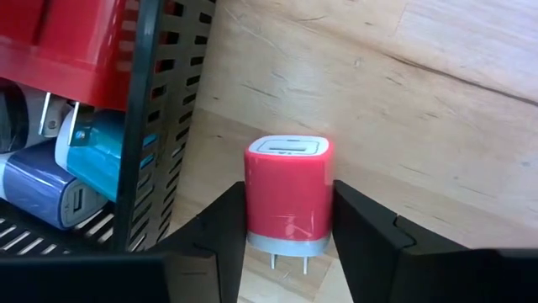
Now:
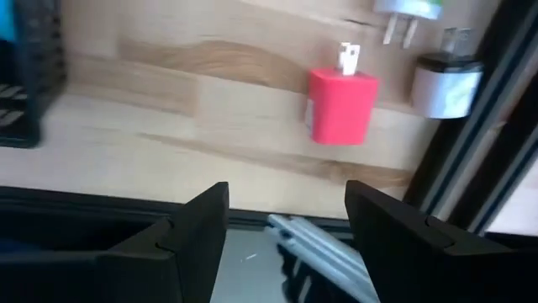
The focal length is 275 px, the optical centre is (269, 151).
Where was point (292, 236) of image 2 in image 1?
out of view
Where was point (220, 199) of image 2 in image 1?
on the gripper
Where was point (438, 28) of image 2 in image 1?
out of view
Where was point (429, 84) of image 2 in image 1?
out of view
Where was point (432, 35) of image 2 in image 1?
out of view
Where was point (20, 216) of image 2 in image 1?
out of view
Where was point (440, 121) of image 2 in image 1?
out of view
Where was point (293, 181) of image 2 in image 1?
out of view
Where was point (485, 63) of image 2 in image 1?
out of view
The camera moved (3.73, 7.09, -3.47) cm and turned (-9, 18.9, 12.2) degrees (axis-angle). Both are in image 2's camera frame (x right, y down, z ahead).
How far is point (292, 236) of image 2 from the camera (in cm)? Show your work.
Match in image 1: out of view, so can't triangulate
Depth ≈ 21.6 cm
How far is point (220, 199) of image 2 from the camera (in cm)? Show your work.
Match in image 1: it moves with the camera, so can't triangulate
Depth ≈ 9.1 cm
